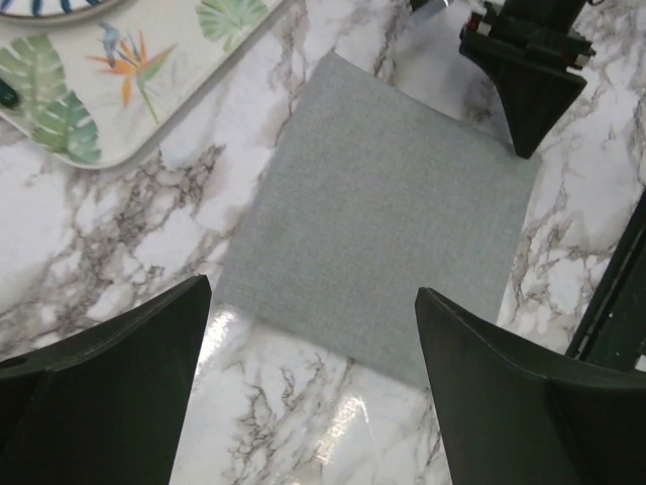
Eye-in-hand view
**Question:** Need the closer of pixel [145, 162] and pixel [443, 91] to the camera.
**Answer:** Pixel [145, 162].

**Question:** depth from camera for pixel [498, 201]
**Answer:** 0.39 m.

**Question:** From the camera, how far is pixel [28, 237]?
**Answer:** 0.32 m.

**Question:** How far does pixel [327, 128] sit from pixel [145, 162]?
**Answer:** 0.17 m.

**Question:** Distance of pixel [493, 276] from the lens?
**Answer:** 0.38 m.

